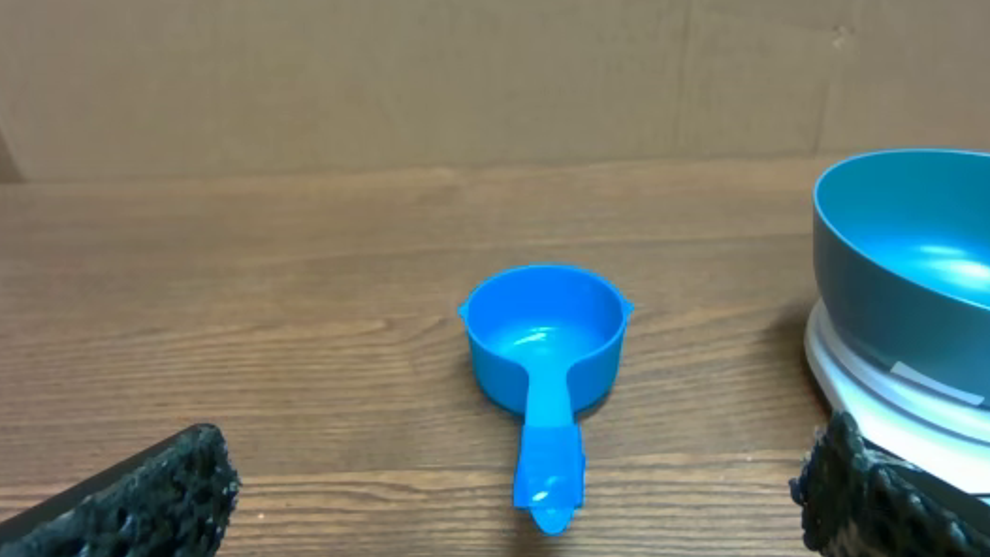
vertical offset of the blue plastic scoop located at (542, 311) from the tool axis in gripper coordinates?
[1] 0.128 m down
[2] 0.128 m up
[1] 0.128 m down

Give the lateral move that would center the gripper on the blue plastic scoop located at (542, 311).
0.007 m right

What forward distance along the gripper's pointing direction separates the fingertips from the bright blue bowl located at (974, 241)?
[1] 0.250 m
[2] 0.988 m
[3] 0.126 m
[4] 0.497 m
[1] 0.250 m

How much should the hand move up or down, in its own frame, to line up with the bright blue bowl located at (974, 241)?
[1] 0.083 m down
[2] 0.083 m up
[1] 0.083 m down

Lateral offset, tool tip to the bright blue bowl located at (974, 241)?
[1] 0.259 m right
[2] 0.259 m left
[1] 0.259 m right

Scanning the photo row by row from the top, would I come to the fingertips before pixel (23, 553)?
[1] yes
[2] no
[1] yes

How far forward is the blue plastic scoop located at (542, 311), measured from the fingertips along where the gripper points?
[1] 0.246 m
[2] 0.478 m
[1] 0.246 m

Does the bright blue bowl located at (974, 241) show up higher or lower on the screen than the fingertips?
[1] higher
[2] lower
[1] higher

